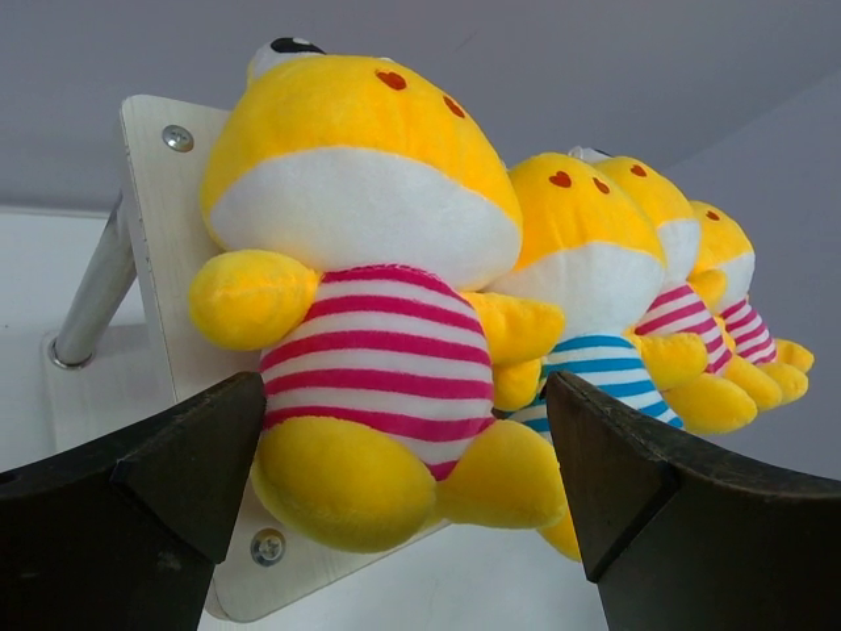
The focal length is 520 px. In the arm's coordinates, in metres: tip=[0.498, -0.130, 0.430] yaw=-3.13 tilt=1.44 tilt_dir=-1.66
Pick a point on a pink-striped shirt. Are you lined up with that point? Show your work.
Pink-striped shirt: at (386, 354)
Going straight down, the gripper lands at: (404, 378)
Gap right in the image ≈ -0.005 m
Gap up in the image ≈ 0.006 m
Image right, in the arm's axes = (cos(yaw), sin(yaw)) = (cos(-3.13), sin(-3.13)) = (-1.000, -0.012)
Image up, in the arm's axes = (-sin(yaw), cos(yaw)) = (0.012, -1.000)
Move = gap right * image right + gap up * image up = -0.005 * (-1.000, -0.012) + 0.006 * (0.012, -1.000) = (0.005, -0.006) m
New position = tip + move = (0.498, -0.130) + (0.005, -0.006) = (0.503, -0.136) m
Length of the move = sqrt(0.005^2 + (-0.006)^2) = 0.008 m
Lined up (within 0.02 m)? 0.008 < 0.02, so yes
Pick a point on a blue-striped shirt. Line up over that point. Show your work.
Blue-striped shirt: at (606, 360)
Going straight down, the gripper lands at: (404, 378)
Gap right in the image ≈ 0.112 m
Gap up in the image ≈ 0.039 m
Image right, in the arm's axes = (cos(yaw), sin(yaw)) = (cos(-3.13), sin(-3.13)) = (-1.000, -0.012)
Image up, in the arm's axes = (-sin(yaw), cos(yaw)) = (0.012, -1.000)
Move = gap right * image right + gap up * image up = 0.112 * (-1.000, -0.012) + 0.039 * (0.012, -1.000) = (-0.112, -0.040) m
New position = tip + move = (0.498, -0.130) + (-0.112, -0.040) = (0.386, -0.170) m
Length of the move = sqrt((-0.112)^2 + (-0.040)^2) = 0.119 m
Lined up already (within 0.02 m)? 0.119 >= 0.02, so no
